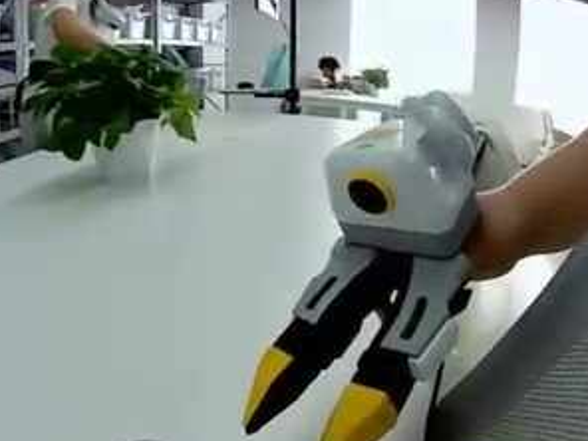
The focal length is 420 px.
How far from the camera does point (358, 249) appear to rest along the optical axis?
0.26 meters

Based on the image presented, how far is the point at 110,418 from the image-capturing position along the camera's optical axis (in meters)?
0.26

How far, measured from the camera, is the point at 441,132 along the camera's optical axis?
20.0cm

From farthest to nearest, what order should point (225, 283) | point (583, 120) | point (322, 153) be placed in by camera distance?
1. point (583, 120)
2. point (322, 153)
3. point (225, 283)

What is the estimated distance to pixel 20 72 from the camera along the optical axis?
78.59 inches

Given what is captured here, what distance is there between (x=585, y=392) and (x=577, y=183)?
13.8 cm

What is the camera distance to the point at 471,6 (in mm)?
4653

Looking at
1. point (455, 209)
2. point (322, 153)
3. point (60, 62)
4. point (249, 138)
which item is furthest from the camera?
point (249, 138)

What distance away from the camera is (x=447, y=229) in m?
0.20

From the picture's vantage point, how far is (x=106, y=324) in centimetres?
36.6

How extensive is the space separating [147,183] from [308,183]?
1.057 ft

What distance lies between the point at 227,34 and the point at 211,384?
16.563 ft

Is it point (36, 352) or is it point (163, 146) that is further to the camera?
point (163, 146)

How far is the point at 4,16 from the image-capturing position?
1946 millimetres

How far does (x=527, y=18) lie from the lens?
14.570ft

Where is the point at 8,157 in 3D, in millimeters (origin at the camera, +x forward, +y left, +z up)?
(2305, 1862, 484)

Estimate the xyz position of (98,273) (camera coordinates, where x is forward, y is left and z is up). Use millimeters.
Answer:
(462, 234, -58)

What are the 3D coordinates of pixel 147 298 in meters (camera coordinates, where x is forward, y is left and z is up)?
(0.416, 0.153, -0.080)

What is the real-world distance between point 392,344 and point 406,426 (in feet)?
0.41

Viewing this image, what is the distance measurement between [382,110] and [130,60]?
2.65 meters

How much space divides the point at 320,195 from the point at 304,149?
405 mm

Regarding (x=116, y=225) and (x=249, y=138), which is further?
(x=249, y=138)

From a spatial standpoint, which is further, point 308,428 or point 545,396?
point 308,428
